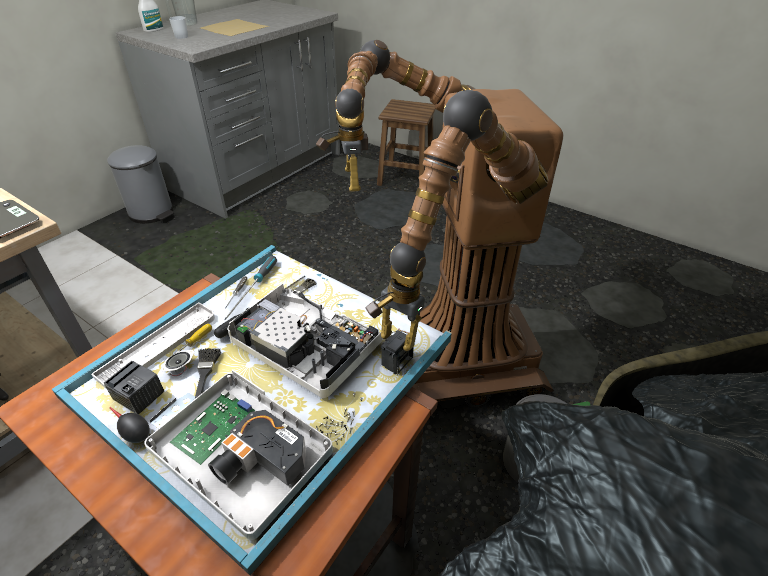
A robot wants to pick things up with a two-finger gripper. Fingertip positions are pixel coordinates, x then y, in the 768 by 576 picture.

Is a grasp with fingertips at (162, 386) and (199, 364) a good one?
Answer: No

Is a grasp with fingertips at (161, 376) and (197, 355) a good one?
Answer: Yes

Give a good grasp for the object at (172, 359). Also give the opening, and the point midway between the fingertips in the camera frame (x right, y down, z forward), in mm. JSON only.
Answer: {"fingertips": [[161, 375], [198, 355]], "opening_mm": 89, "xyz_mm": [-470, 178, 1142]}

